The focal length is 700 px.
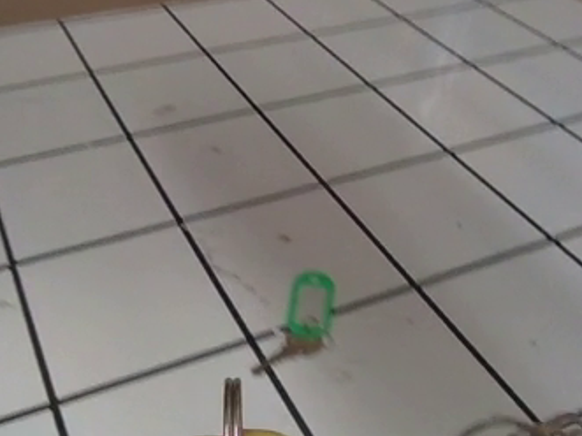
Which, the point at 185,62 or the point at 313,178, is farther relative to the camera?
the point at 185,62

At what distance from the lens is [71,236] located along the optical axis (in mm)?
395

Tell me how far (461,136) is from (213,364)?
27.3 centimetres

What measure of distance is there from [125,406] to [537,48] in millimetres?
498

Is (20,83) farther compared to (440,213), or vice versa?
(20,83)

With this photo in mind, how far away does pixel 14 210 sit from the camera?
0.408 metres

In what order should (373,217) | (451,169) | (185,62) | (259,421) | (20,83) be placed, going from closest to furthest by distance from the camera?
(259,421) < (373,217) < (451,169) < (20,83) < (185,62)

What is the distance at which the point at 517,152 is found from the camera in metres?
0.503

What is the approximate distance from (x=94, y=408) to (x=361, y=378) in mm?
126

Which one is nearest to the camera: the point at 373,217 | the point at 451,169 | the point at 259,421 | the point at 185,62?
the point at 259,421

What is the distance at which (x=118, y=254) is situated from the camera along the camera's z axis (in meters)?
0.387

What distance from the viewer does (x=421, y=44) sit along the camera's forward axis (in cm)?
62.6

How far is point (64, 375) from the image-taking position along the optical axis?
1.049 ft

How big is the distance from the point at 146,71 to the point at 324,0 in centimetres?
22.2

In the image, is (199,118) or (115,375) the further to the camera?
(199,118)

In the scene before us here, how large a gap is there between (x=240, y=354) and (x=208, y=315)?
3.0cm

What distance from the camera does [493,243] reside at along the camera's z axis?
424 mm

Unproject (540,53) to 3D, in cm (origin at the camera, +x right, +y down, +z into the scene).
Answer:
(21.6, -14.3, 62.9)

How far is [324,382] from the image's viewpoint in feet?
1.095

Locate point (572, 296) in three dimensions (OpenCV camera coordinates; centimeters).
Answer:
(15.2, 4.3, 39.5)

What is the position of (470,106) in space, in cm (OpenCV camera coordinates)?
(13.6, -8.5, 54.9)

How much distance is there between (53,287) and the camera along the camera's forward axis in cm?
36.3

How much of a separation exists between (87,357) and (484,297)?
8.36 inches
